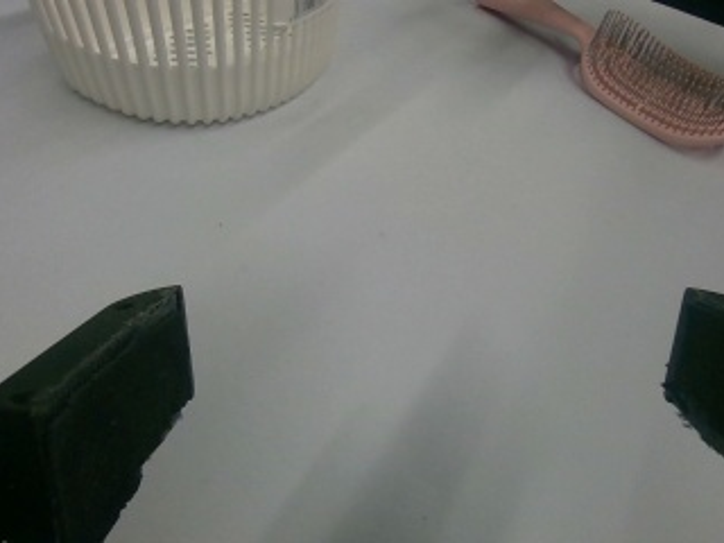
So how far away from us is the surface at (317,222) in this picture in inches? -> The camera is 8.3 inches from the surface at (317,222).
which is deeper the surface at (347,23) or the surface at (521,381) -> Probably the surface at (347,23).
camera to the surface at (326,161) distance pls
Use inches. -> Its depth is about 9.4 inches.
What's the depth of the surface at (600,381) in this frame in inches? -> It's roughly 7.1 inches from the lens.
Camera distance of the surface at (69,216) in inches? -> That's 7.6 inches.
